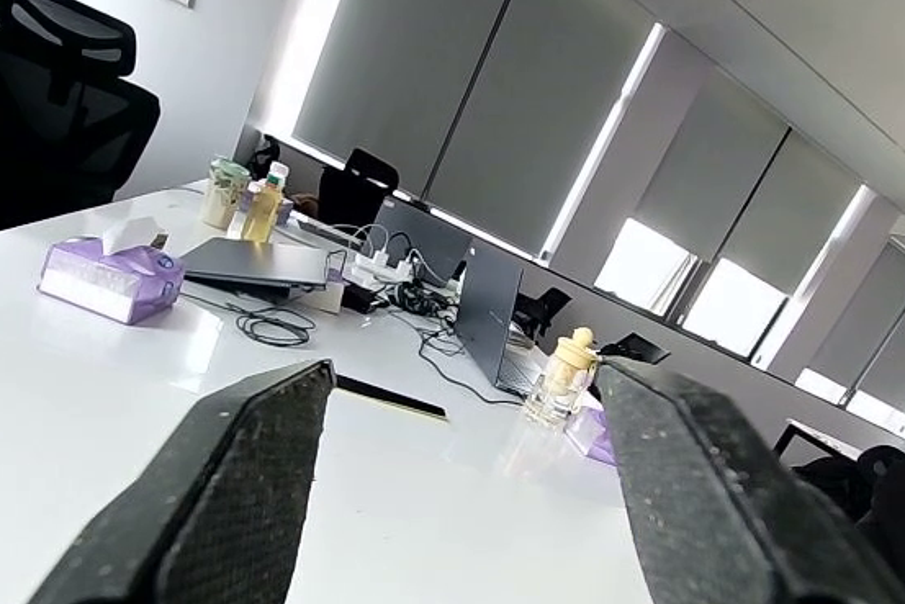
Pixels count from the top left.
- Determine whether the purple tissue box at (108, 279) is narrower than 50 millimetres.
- No
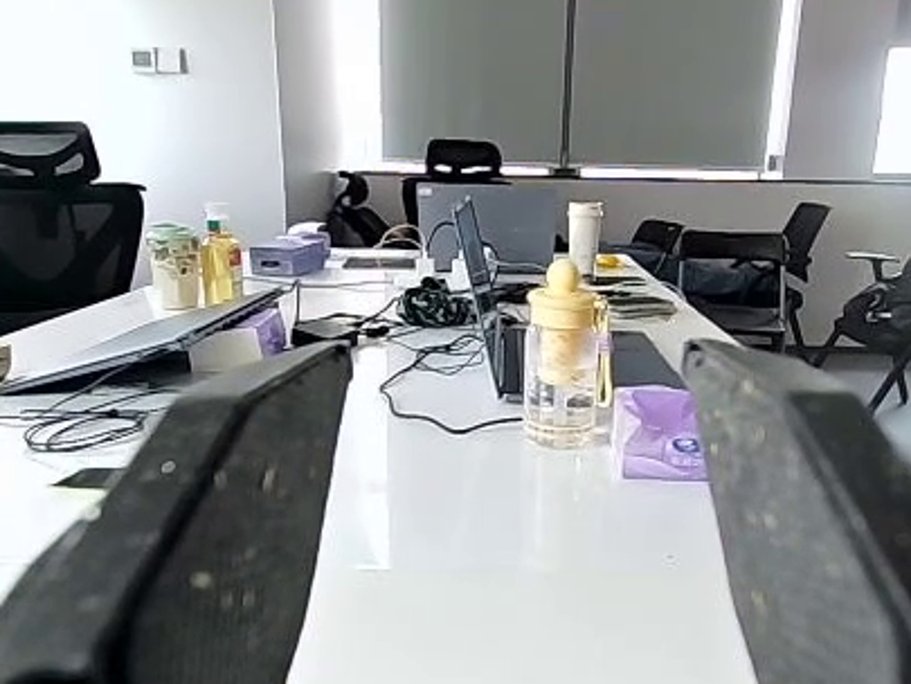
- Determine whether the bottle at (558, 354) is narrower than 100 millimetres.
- Yes
